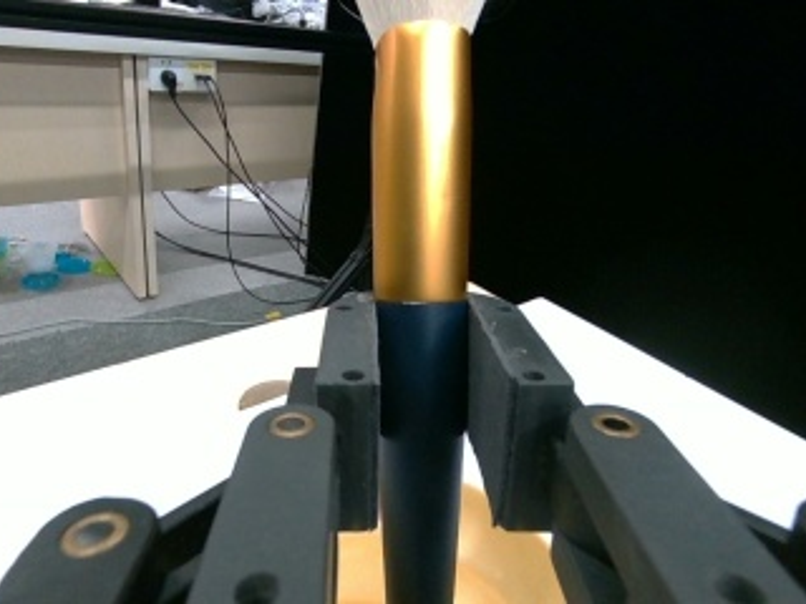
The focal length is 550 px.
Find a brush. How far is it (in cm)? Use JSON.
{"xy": [421, 31], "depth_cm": 8.4}
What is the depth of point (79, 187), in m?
1.425
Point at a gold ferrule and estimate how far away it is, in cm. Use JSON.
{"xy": [421, 117], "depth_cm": 8.3}
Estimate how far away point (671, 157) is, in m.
0.816
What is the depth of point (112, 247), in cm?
179.3
